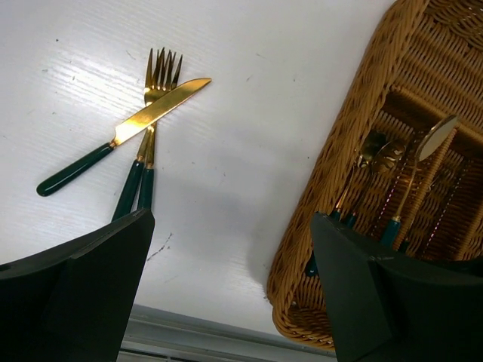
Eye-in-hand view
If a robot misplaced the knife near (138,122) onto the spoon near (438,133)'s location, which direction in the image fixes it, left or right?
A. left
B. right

A

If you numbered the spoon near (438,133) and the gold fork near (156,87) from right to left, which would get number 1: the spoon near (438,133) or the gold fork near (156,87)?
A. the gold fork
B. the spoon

B

